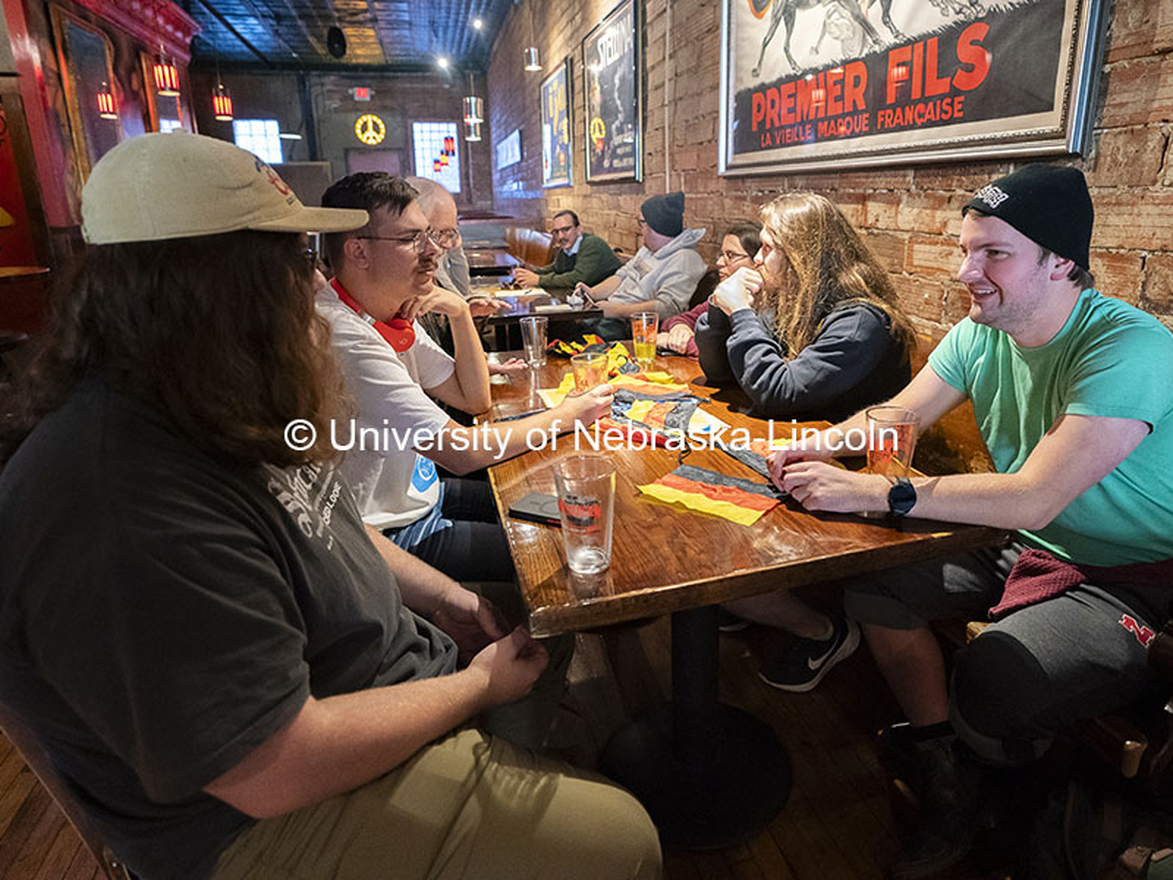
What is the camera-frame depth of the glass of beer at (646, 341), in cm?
224.2
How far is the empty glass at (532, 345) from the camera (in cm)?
221.9
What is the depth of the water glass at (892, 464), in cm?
137.0
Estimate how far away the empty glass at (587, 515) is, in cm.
106.7
